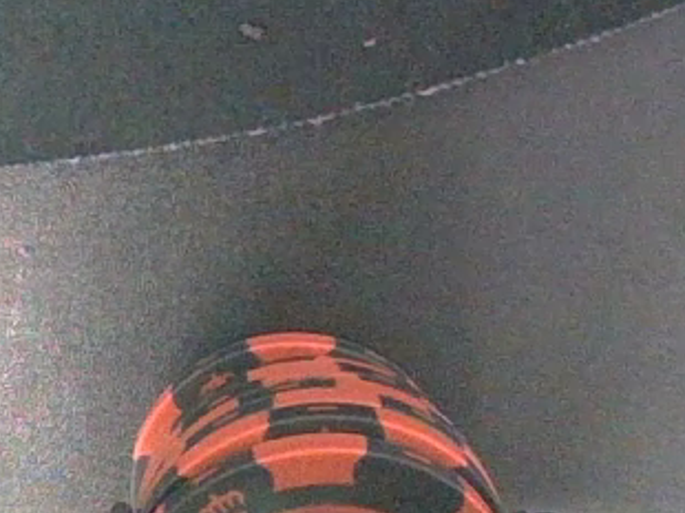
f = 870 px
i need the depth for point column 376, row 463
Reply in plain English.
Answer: The z-distance from the camera to point column 376, row 463 is 7.8 cm.
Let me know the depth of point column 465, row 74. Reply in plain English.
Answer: The depth at point column 465, row 74 is 9.5 cm.
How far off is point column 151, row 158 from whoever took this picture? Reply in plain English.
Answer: Point column 151, row 158 is at a depth of 9.6 cm.
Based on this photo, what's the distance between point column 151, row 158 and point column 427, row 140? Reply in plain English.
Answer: The distance separating point column 151, row 158 and point column 427, row 140 is roughly 3.1 cm.
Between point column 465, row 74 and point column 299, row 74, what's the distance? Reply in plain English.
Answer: In the real scene, point column 465, row 74 and point column 299, row 74 are separated by 1.8 cm, point to point.
